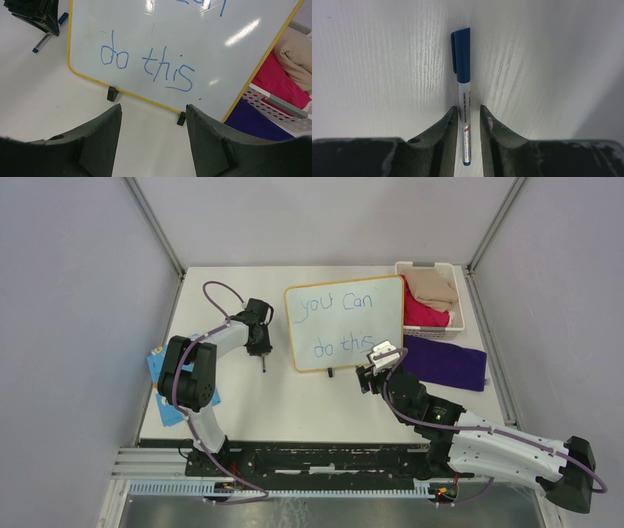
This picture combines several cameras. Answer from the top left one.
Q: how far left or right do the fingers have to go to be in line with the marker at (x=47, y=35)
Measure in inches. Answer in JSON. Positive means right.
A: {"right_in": -10.5}
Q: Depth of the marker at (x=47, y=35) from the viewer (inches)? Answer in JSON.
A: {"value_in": 15.5}
